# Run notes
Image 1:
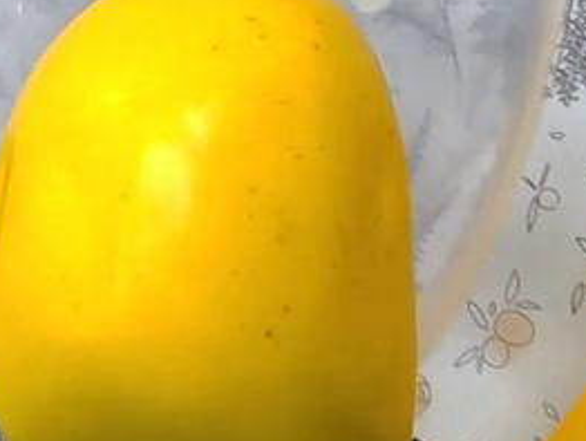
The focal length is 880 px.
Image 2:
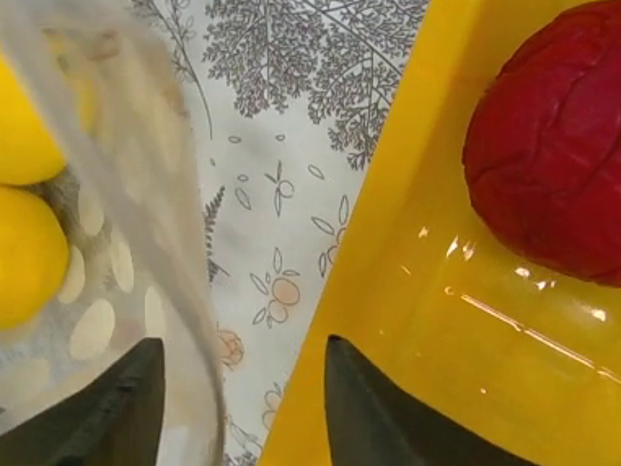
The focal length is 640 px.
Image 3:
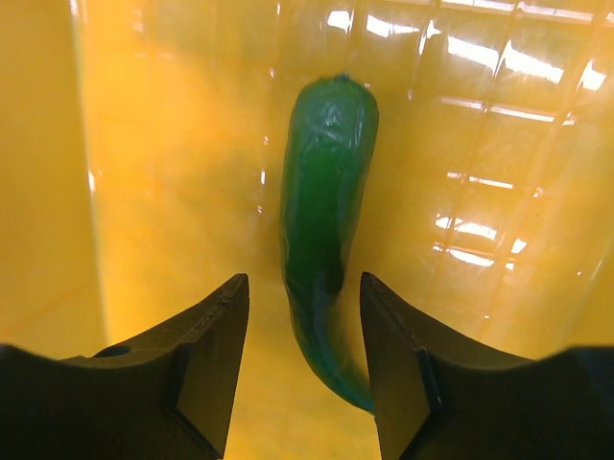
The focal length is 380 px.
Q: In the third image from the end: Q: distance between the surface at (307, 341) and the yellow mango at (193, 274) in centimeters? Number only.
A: 1.6
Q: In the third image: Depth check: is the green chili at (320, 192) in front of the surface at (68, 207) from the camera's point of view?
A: Yes
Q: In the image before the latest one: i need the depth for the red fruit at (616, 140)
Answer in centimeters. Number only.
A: 12.8
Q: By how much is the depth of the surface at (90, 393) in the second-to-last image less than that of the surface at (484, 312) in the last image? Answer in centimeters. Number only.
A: 5.9
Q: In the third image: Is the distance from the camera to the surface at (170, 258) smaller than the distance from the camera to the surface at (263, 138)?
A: No
